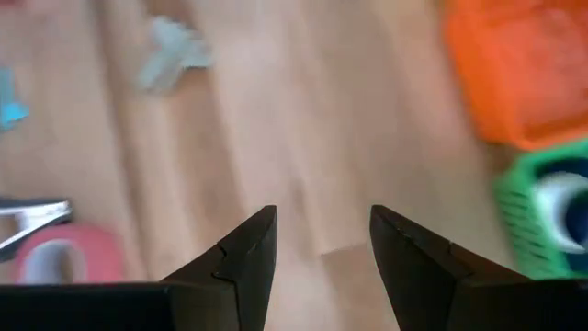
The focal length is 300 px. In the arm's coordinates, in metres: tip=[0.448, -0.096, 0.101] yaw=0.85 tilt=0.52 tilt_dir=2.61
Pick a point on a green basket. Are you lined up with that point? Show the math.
Green basket: at (542, 260)
Going straight down, the gripper lands at: (331, 214)
Gap right in the image: about 0.120 m
Gap up in the image: about -0.026 m
Image right, in the arm's axes = (cos(yaw), sin(yaw)) = (cos(0.85), sin(0.85)) = (0.660, 0.751)
Image up, in the arm's axes = (-sin(yaw), cos(yaw)) = (-0.751, 0.660)
Move = gap right * image right + gap up * image up = 0.120 * (0.660, 0.751) + (-0.026) * (-0.751, 0.660) = (0.099, 0.073) m
Goal = tip + move = (0.448, -0.096) + (0.099, 0.073) = (0.547, -0.023) m
Distance to move = sqrt(0.099^2 + 0.073^2) = 0.123 m
Lined up (within 0.02 m)? 0.123 >= 0.02, so no
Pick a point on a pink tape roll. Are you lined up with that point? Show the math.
Pink tape roll: at (80, 239)
Going straight down, the gripper lands at: (331, 214)
Gap right in the image: about -0.172 m
Gap up in the image: about -0.018 m
Image right, in the arm's axes = (cos(yaw), sin(yaw)) = (cos(0.85), sin(0.85)) = (0.660, 0.751)
Image up, in the arm's axes = (-sin(yaw), cos(yaw)) = (-0.751, 0.660)
Move = gap right * image right + gap up * image up = -0.172 * (0.660, 0.751) + (-0.018) * (-0.751, 0.660) = (-0.100, -0.141) m
Goal = tip + move = (0.448, -0.096) + (-0.100, -0.141) = (0.348, -0.237) m
Distance to move = sqrt((-0.100)^2 + (-0.141)^2) = 0.173 m
Lined up (within 0.02 m)? 0.173 >= 0.02, so no
